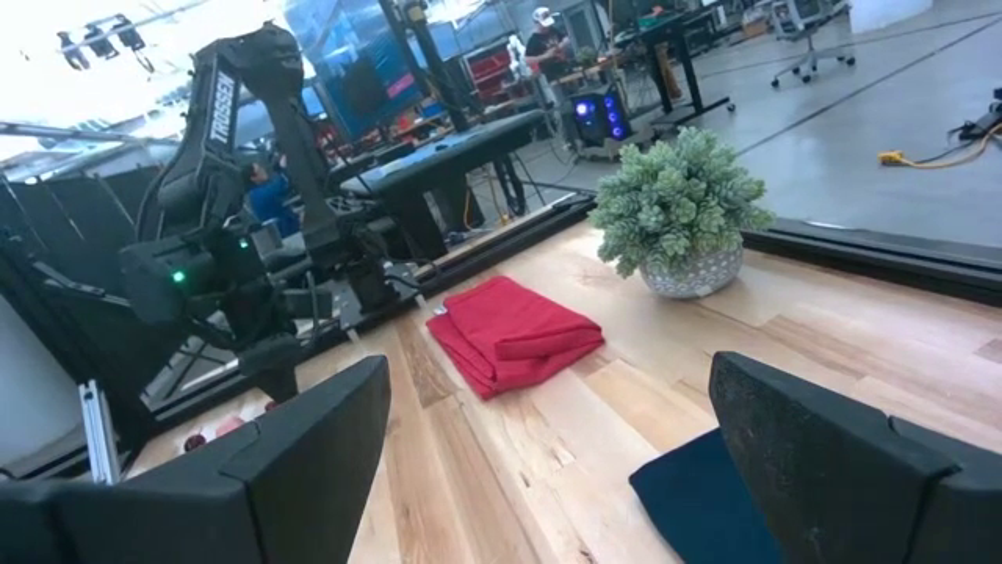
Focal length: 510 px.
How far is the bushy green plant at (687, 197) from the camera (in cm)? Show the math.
Physical size ≈ 12.9 cm
Opposite edges: (596, 226), (750, 178)
Size in the image = √((750 − 596)² + (226 − 178)²) = 161 px
Depth = focal length × physical size ÷ size in the image = 510 × 12.9 ÷ 161 = 40.9 cm
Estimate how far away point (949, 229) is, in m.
1.811
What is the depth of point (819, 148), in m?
2.952
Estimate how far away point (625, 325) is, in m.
0.479
